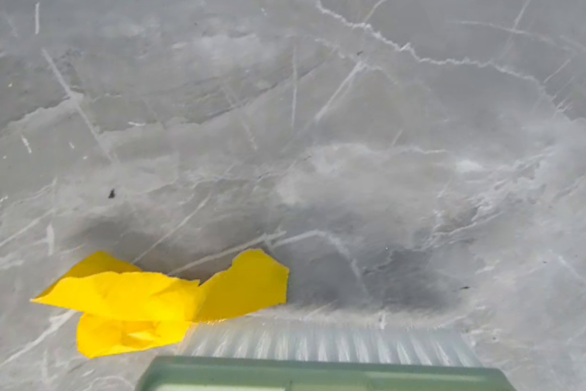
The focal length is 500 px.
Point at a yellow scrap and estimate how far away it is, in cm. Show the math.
Location: (155, 302)
Edges: (68, 309), (289, 275)
Apparent span = √((289 - 68)² + (309 - 275)²) = 224 px
Real span ≈ 8.6 cm
Distance from the camera = focal length × real span / apparent span = 500 × 8.6 / 224 = 19.2 cm
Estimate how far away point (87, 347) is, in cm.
19.8
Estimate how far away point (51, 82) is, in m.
0.20
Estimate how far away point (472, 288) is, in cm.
20.6
